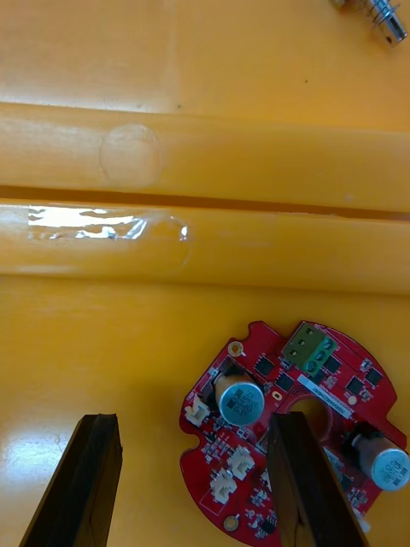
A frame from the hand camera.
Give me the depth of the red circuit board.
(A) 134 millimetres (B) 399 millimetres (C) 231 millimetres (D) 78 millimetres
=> A
